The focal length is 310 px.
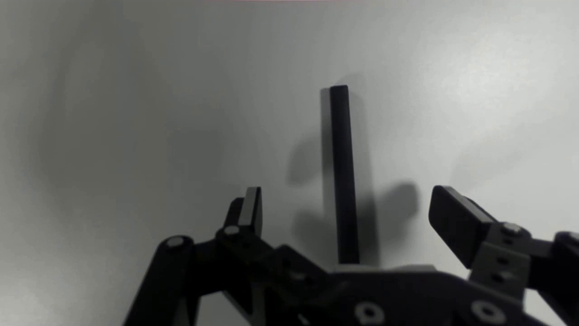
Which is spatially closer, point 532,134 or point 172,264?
point 172,264

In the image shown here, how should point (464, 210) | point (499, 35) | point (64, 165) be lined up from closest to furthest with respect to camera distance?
1. point (464, 210)
2. point (499, 35)
3. point (64, 165)

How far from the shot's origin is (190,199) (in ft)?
0.577

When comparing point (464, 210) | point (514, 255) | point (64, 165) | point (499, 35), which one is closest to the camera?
point (514, 255)

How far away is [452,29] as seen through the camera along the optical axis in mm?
155

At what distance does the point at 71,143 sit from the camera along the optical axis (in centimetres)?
17.4

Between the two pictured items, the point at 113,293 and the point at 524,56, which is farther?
the point at 113,293

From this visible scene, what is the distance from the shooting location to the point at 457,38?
15.5 cm

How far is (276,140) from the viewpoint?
0.552 feet

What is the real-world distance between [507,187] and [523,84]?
5.4cm

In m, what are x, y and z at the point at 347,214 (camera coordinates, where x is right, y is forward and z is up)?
(0.033, 0.162, -0.027)

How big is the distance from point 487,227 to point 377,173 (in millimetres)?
61

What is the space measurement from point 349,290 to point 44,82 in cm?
18.9

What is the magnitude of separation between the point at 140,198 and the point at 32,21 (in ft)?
0.359

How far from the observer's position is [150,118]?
170mm

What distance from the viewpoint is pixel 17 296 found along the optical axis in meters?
0.192

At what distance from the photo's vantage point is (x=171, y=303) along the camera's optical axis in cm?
8.1

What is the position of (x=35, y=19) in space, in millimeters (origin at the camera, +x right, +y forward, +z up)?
(-132, 164, 76)

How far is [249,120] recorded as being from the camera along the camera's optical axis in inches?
6.58

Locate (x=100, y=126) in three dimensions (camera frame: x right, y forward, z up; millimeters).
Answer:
(-102, 172, 20)

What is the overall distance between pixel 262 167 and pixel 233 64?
57mm

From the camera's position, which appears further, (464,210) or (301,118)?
(301,118)

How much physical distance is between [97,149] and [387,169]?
162 mm
